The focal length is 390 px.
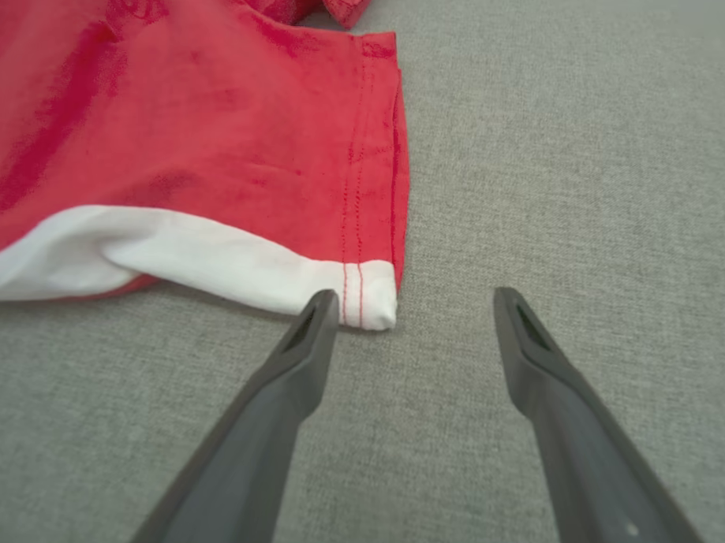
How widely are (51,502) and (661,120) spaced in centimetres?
27.9

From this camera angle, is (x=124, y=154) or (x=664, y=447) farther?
(x=124, y=154)

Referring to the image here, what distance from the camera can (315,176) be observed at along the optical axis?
152 mm

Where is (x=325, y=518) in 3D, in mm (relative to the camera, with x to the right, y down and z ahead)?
(-10, 67, 105)

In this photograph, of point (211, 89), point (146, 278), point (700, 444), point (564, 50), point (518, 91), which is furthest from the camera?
point (564, 50)

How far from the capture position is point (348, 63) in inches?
7.50

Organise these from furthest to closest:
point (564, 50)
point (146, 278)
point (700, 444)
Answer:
point (564, 50)
point (146, 278)
point (700, 444)

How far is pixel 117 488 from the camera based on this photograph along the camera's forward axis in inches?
4.51

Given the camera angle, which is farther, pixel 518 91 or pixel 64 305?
pixel 518 91

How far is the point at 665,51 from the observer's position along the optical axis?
0.213 m

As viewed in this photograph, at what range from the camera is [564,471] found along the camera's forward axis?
0.063m

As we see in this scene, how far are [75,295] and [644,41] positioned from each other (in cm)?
32.2

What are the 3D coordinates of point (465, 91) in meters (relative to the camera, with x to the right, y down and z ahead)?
(0.052, -0.091, 0.190)

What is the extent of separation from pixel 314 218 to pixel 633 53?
0.220 meters

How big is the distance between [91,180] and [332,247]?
0.356 ft

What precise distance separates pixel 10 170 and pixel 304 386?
158 mm

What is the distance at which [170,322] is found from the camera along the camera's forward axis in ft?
0.444

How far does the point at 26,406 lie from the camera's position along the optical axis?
12.8cm

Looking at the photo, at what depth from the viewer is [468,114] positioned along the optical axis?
0.179 meters

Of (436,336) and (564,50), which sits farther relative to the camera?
(564,50)

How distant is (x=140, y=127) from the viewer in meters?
0.176

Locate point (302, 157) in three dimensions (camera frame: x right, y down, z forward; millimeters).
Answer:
(-23, -45, 155)

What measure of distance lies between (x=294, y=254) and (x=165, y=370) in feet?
0.179
